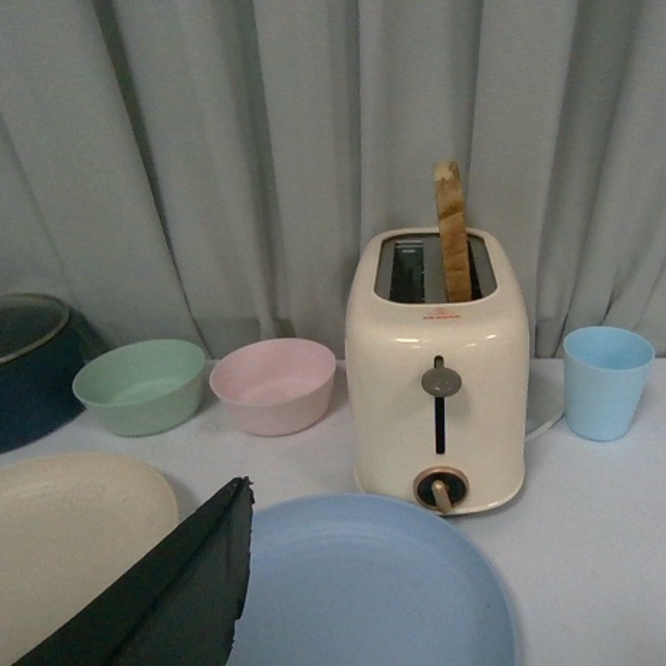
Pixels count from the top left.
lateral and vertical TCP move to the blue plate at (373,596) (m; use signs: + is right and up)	[-0.037, -0.255]
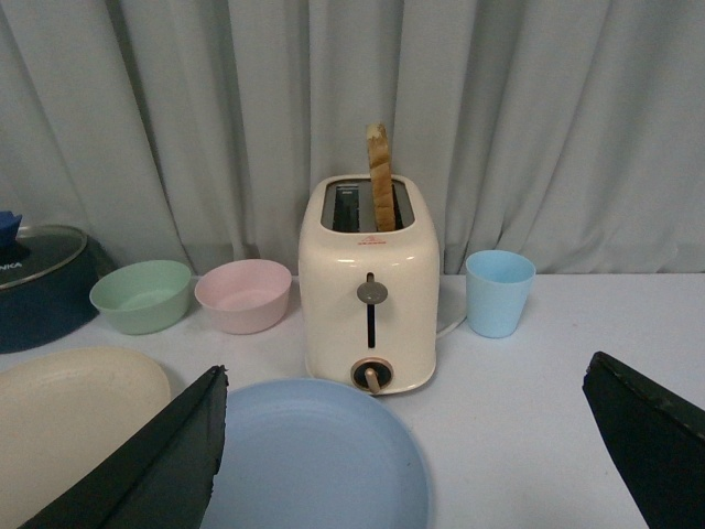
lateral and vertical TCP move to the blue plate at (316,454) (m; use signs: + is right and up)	[-0.040, -0.255]
